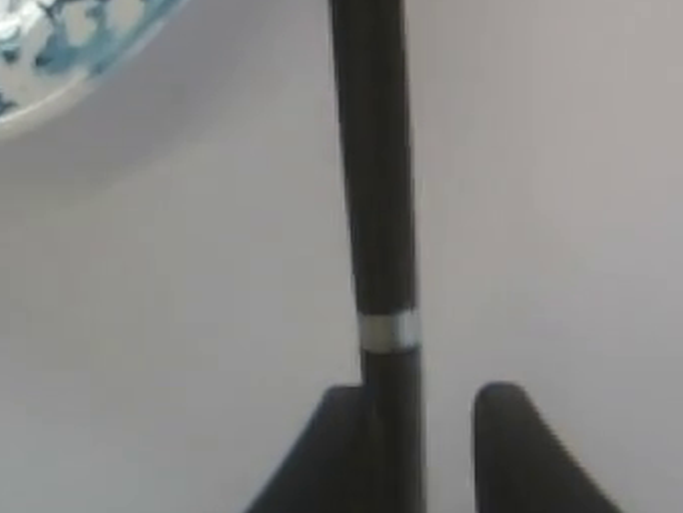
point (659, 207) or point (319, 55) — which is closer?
point (319, 55)

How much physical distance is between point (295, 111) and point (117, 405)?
2.53 inches

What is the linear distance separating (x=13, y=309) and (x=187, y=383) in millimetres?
34

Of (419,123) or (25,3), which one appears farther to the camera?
(419,123)

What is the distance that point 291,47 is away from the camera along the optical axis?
178 millimetres

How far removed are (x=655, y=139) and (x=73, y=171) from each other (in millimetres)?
112

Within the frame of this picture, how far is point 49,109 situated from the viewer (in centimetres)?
14.5

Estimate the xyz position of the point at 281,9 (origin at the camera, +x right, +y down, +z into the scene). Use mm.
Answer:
(-11, -44, 176)

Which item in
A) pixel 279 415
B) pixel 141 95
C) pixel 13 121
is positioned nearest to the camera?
pixel 13 121

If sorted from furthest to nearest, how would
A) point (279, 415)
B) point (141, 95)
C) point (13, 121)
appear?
point (279, 415) → point (141, 95) → point (13, 121)

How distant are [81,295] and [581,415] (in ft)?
0.34

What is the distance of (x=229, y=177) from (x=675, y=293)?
97 mm

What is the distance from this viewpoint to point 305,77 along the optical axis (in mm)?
180

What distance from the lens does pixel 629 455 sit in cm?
21.4

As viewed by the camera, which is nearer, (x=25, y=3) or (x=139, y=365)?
(x=25, y=3)

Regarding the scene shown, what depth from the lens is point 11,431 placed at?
188 mm

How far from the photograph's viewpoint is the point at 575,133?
19.2cm

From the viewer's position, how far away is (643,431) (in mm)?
213

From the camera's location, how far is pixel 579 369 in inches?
8.11

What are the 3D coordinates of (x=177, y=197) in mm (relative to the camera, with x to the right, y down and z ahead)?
(-30, -11, 181)

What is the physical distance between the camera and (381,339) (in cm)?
10.1

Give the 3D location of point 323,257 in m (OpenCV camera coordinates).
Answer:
(-0.003, 0.000, 0.190)

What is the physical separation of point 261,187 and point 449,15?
0.156ft
